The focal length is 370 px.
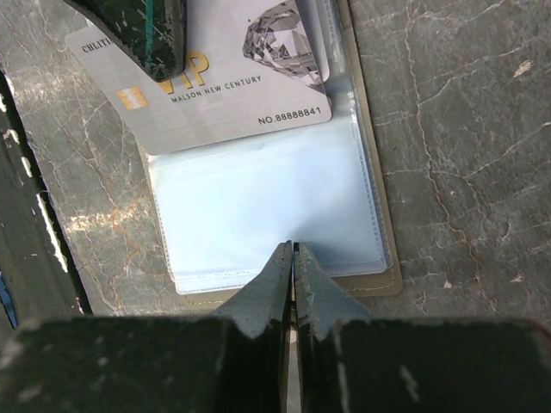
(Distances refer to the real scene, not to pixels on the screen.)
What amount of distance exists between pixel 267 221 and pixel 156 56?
7.3cm

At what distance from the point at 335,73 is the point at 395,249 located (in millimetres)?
70

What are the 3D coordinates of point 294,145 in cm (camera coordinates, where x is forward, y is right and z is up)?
(14.3, 0.8, 2.3)

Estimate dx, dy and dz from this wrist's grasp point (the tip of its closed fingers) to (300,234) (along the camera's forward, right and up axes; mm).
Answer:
(1, 3, 6)

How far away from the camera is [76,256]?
8.34 inches

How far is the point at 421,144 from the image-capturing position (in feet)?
0.42

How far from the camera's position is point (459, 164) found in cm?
12.6

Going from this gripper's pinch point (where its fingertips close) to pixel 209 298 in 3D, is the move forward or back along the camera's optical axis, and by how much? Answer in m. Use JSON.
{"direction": "forward", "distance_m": 0.031}

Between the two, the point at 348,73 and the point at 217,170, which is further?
the point at 217,170

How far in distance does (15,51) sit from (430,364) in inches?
8.91

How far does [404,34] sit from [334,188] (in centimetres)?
5.8

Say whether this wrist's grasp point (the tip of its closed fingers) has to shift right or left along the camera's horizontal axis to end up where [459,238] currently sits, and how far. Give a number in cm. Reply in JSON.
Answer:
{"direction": "right", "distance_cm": 6.1}

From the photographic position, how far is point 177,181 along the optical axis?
0.17m

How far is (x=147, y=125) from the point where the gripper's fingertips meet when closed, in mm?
77

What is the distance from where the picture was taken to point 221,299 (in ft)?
0.58

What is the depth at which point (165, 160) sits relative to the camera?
167mm

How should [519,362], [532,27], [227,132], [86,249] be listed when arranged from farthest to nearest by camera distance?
1. [86,249]
2. [227,132]
3. [532,27]
4. [519,362]

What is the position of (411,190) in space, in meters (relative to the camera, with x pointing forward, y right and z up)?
(0.135, 0.051, 0.006)

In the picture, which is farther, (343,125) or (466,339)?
(343,125)

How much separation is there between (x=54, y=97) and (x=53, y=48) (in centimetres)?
2.2

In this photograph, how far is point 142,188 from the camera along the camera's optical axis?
18.1 centimetres

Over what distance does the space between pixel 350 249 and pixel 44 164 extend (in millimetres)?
165

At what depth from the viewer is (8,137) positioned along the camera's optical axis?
0.20 metres

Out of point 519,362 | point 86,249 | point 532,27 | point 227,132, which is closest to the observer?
point 519,362

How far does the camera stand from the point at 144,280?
198mm

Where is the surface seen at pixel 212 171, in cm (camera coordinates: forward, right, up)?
(15.9, -2.6, 1.5)
